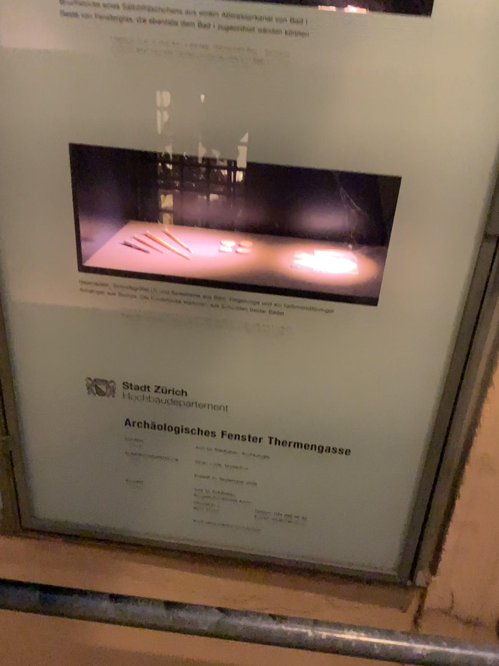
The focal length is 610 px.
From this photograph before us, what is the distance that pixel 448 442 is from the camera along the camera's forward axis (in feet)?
2.65

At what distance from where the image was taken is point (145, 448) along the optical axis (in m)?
0.87

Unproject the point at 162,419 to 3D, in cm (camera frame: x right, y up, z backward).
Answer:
(-12, -12, -84)

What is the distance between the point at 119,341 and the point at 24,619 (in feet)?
1.99

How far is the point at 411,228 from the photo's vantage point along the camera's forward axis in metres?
0.67

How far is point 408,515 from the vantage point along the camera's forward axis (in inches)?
33.8

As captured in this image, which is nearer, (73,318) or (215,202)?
(73,318)

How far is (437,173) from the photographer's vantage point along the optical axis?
646mm

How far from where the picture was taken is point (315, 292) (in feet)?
2.44

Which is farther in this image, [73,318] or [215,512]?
[215,512]

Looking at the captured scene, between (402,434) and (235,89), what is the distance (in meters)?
0.47

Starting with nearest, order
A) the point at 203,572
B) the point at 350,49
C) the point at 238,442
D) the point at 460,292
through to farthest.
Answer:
the point at 350,49, the point at 460,292, the point at 238,442, the point at 203,572

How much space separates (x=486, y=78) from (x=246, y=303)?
35cm

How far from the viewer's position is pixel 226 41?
0.61m

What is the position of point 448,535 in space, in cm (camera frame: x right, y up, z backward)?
(29, -29, -88)

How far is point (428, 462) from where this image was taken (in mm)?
811

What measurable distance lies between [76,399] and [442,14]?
635 mm

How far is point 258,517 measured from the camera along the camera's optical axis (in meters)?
0.90

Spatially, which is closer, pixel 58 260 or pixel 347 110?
pixel 347 110

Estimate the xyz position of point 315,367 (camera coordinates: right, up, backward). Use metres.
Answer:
(0.08, -0.04, -0.78)

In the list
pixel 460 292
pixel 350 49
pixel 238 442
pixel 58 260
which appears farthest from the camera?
pixel 238 442

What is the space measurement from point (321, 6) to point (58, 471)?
2.32ft

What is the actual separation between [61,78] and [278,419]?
481mm
